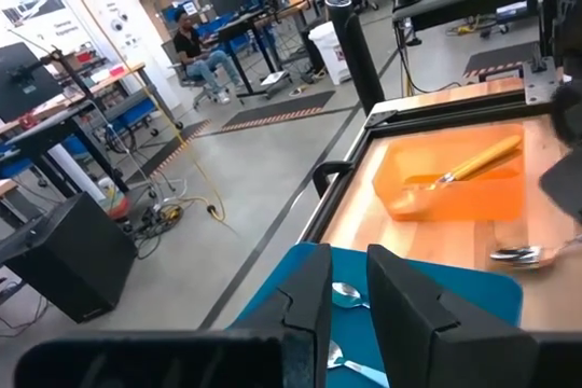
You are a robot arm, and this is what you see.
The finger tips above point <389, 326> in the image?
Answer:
yes
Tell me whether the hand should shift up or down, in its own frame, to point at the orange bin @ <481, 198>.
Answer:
down
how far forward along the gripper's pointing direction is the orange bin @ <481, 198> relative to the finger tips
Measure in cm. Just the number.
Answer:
29.8
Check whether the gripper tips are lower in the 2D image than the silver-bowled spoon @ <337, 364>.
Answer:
no
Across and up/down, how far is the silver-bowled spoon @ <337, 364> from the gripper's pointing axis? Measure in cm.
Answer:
right: 1.0, down: 22.5
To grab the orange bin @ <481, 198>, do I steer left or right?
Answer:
right
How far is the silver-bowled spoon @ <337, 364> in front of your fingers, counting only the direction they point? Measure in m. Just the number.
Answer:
0.177
